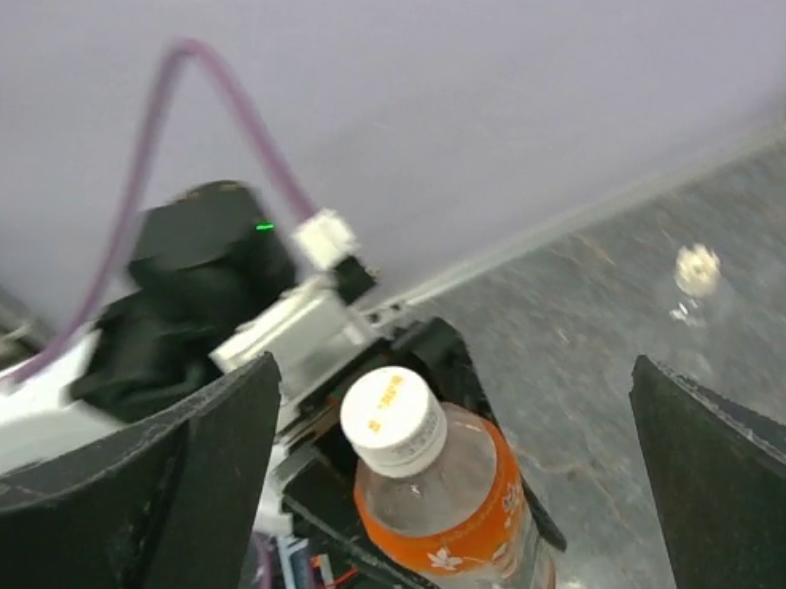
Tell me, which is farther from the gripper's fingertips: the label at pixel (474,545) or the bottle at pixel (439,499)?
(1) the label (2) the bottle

(1) the label

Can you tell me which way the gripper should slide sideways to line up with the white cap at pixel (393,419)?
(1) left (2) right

(1) left

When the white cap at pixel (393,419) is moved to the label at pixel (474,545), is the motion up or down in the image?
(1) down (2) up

(1) down

